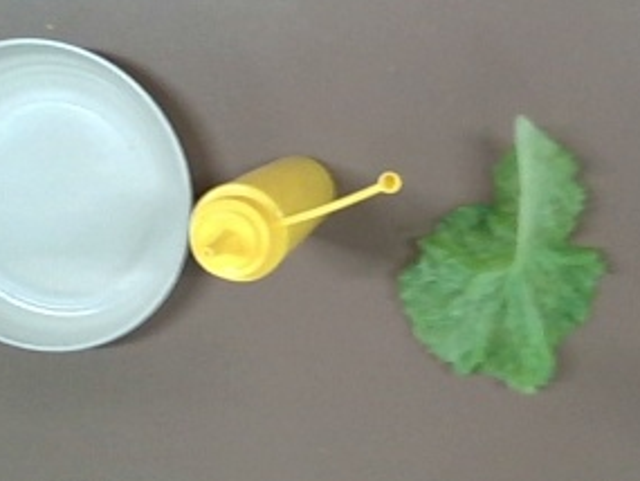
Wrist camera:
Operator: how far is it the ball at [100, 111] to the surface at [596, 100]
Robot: The camera can't see the ball from here.
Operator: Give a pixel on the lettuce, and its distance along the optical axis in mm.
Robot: [504, 273], 512 mm
